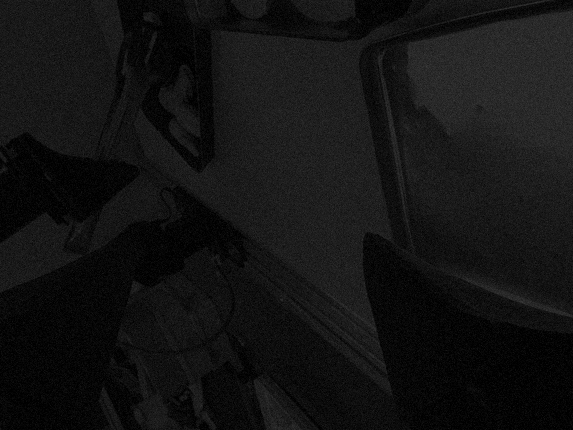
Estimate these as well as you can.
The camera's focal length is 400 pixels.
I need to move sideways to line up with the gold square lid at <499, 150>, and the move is 0.13 m to the right.
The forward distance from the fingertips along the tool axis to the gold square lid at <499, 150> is 0.07 m.
